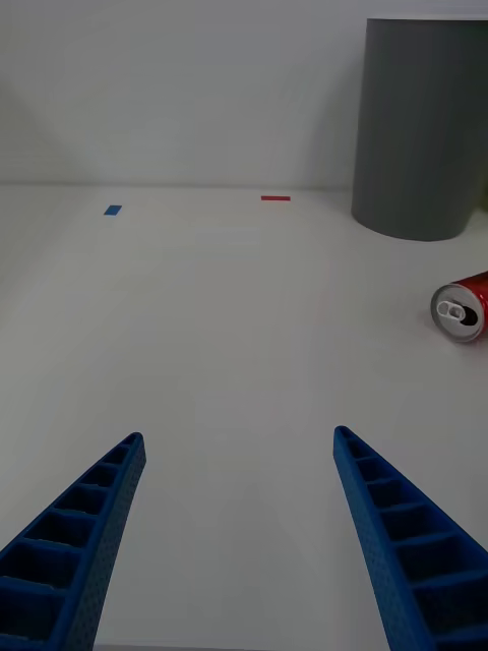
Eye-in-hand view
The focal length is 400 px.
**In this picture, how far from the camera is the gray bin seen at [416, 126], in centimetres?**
Estimated at 43.3cm.

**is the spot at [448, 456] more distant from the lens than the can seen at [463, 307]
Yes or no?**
no

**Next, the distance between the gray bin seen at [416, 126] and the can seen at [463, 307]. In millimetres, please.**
Estimated: 223mm.

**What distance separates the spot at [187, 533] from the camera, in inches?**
That's 8.7in.

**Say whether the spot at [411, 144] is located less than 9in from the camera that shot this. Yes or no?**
no

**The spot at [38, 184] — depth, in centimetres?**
Looks like 66.0cm.

